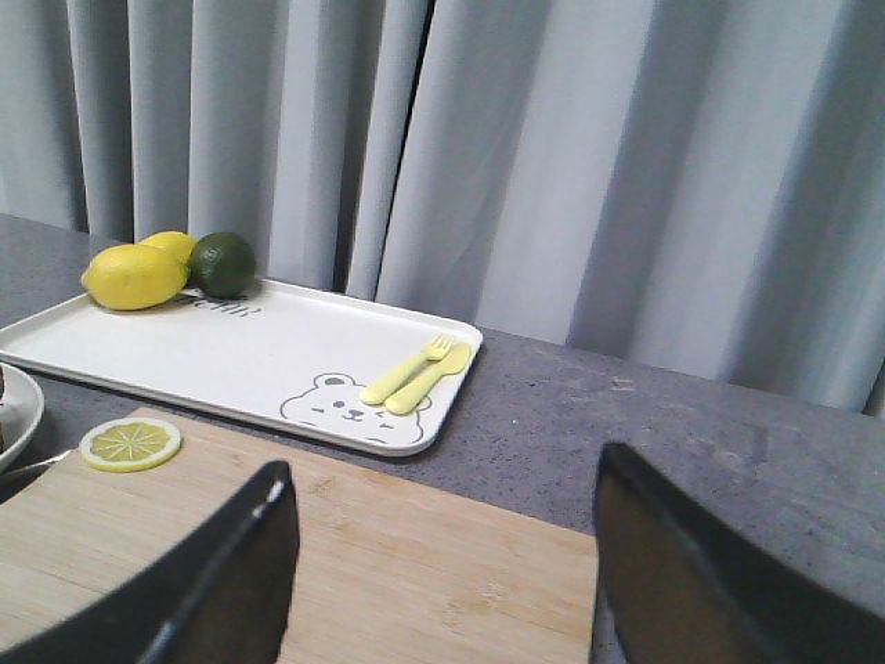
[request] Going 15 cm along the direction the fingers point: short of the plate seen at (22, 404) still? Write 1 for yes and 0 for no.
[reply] 1
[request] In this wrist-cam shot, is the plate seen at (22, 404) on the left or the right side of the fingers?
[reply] left
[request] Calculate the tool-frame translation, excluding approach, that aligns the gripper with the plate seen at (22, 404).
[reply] 27.6 cm left, then 14.1 cm down
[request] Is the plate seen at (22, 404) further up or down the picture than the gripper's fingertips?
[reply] up
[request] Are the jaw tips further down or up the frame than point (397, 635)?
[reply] up
